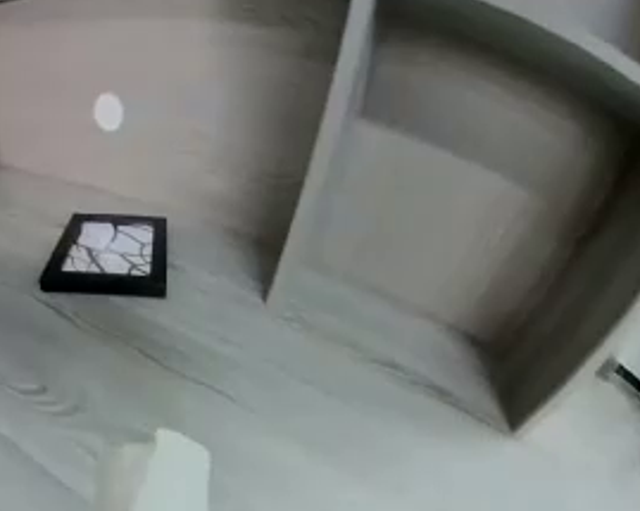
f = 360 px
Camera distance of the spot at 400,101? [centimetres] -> Roughly 38.0 cm.
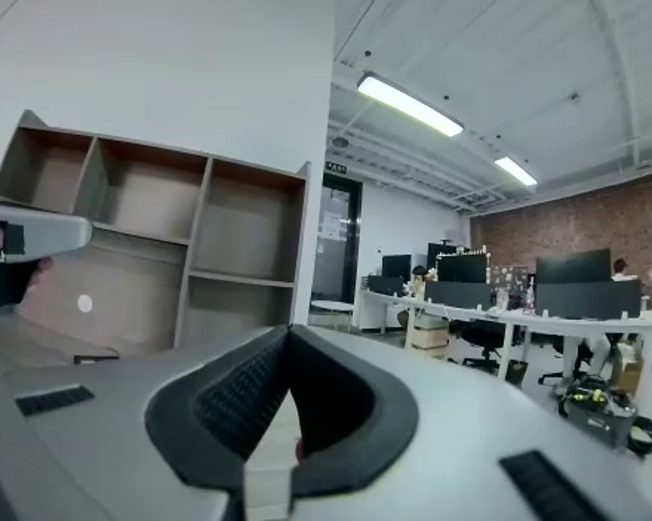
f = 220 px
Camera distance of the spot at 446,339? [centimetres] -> Roughly 280.8 cm.
